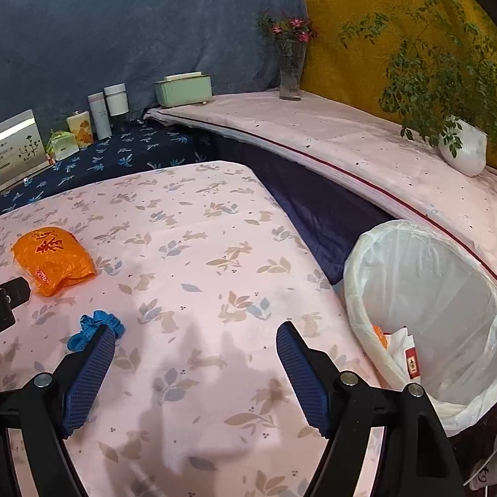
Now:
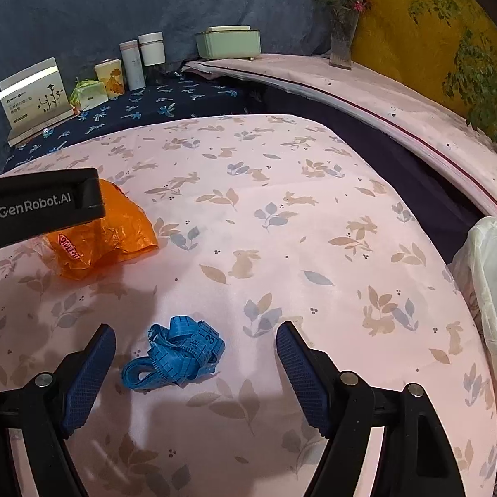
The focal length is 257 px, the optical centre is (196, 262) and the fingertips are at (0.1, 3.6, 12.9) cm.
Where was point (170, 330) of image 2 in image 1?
[93, 318]
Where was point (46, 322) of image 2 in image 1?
[29, 322]
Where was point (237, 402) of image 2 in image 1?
[128, 360]
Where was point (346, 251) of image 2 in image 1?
[218, 269]
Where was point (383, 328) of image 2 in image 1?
[235, 318]
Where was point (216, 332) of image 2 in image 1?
[118, 319]
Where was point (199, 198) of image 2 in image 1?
[126, 240]
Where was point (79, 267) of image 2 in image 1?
[48, 287]
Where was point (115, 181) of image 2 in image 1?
[74, 230]
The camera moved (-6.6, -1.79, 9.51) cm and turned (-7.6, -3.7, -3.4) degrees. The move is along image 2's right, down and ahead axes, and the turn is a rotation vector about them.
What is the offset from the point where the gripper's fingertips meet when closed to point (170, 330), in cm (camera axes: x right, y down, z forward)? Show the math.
Match in image 1: (93, 318)
Lens distortion: too large to triangulate
Depth by eye ≈ 12.3 cm
Right of the camera ≈ -1.2 cm
Down from the camera ≈ 3.4 cm
Offset = (right, down, depth) − fingertips = (-1.2, 3.4, 12.3) − (0.1, 3.6, 12.9) = (-1.3, -0.2, -0.6) cm
If I closed now, would that point be between the fingertips? yes
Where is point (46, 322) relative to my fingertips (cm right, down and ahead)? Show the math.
Match in image 1: (29, 322)
Lens distortion: too large to triangulate
Depth by eye ≈ 15.0 cm
Right of the camera ≈ -10.2 cm
Down from the camera ≈ 4.1 cm
Offset = (right, down, depth) − fingertips = (-10.2, 4.1, 15.0) − (0.1, 3.6, 12.9) = (-10.3, 0.5, 2.1) cm
If I closed now, would that point be between the fingertips? no
